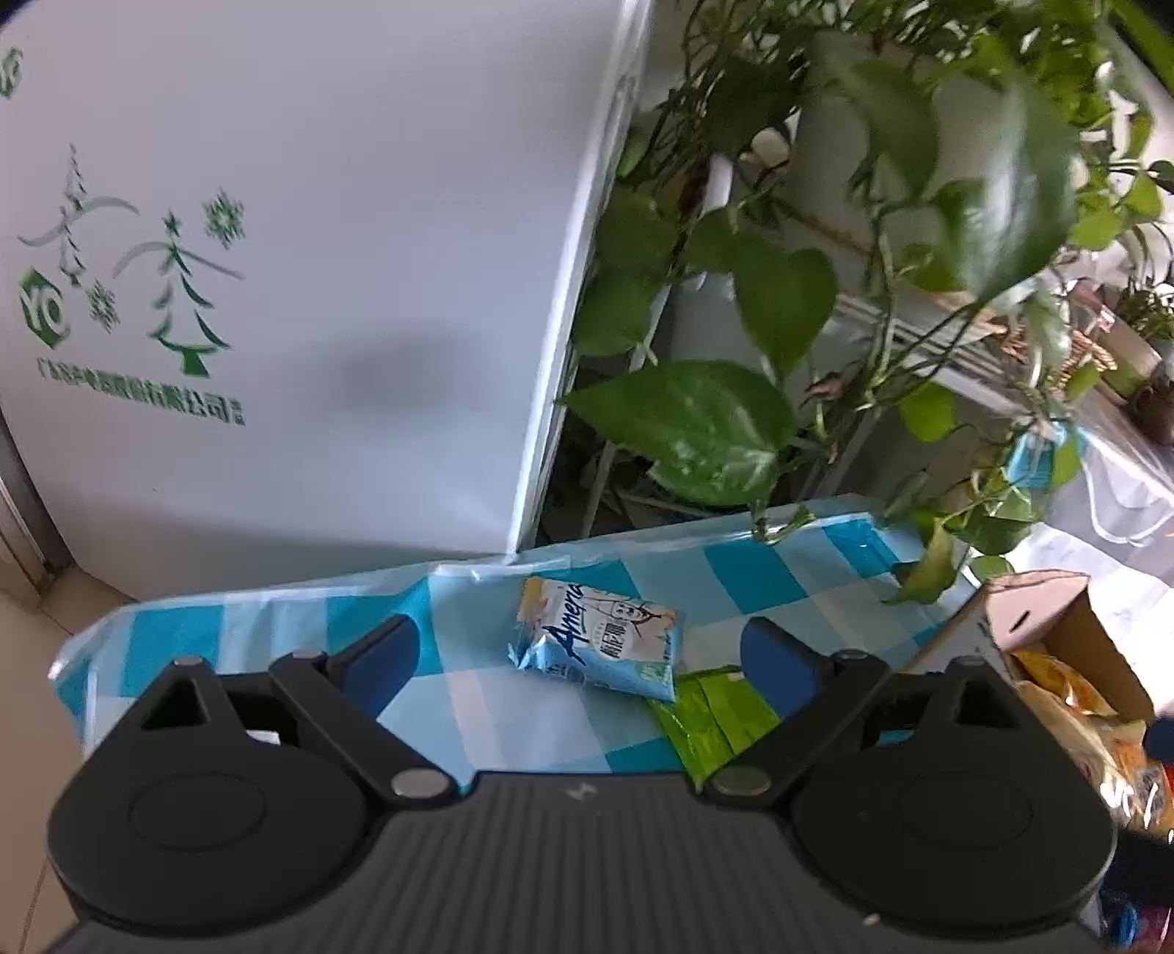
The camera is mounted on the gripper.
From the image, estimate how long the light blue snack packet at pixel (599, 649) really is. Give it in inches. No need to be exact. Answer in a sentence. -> Lengthwise, the light blue snack packet at pixel (599, 649) comes in at around 3 inches.
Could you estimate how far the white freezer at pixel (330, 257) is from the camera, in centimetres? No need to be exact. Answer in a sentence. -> The distance between the lens and the white freezer at pixel (330, 257) is 19 centimetres.
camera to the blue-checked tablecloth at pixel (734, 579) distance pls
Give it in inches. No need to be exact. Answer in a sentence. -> The distance from the camera to the blue-checked tablecloth at pixel (734, 579) is 13 inches.
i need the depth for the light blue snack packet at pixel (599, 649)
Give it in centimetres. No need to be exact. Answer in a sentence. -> The estimated depth of the light blue snack packet at pixel (599, 649) from the camera is 23 centimetres.
